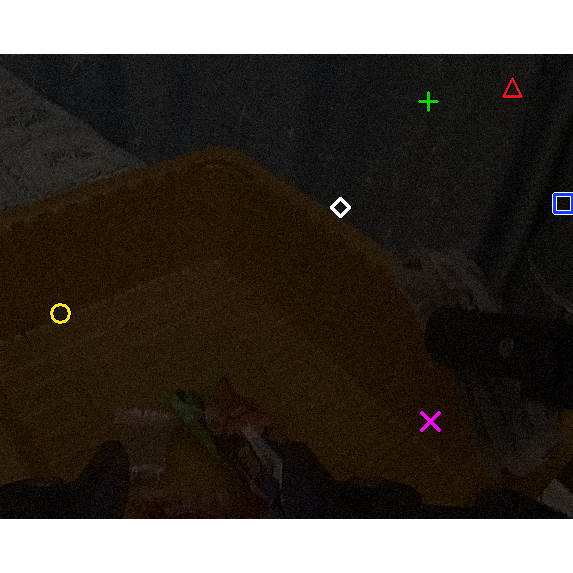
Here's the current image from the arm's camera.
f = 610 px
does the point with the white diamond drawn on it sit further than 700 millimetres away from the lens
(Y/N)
Y
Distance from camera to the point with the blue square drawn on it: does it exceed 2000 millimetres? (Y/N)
N
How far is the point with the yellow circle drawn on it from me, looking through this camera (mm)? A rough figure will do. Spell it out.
three hundred thirty-eight millimetres
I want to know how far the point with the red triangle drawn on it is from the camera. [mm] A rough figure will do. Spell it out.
one thousand fifty-five millimetres
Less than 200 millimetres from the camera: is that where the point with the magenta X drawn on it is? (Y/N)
N
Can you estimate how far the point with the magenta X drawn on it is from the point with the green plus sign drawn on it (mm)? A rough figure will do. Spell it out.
nine hundred eighteen millimetres
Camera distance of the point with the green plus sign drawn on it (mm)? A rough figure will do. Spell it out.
one thousand one hundred two millimetres
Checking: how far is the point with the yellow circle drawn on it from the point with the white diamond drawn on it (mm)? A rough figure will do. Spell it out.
nine hundred forty-eight millimetres
